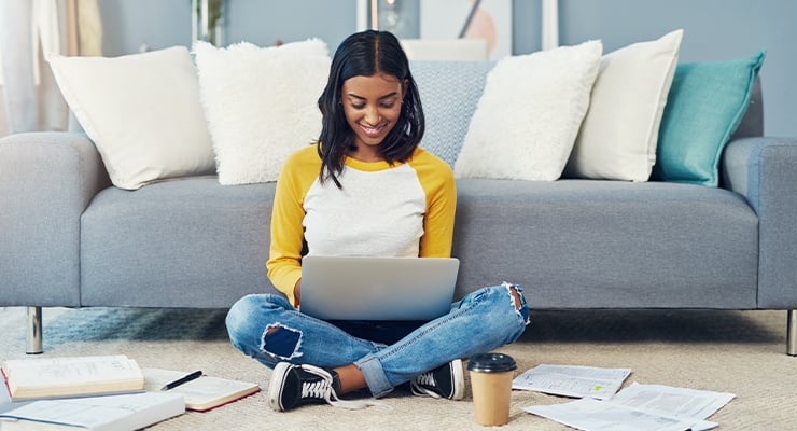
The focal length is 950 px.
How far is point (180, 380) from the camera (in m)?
2.041
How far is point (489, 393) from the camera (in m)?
1.755
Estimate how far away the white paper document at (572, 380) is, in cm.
208.4
